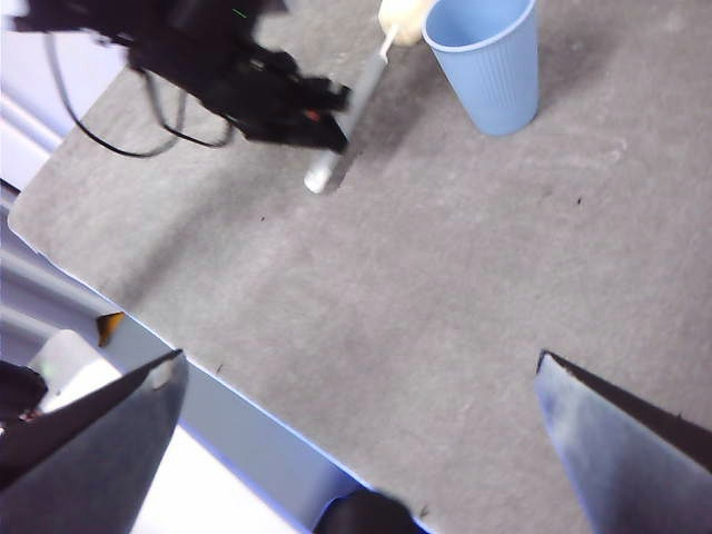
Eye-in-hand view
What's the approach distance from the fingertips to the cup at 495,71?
27.9 centimeters

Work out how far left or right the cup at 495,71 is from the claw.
9.6 centimeters to the right

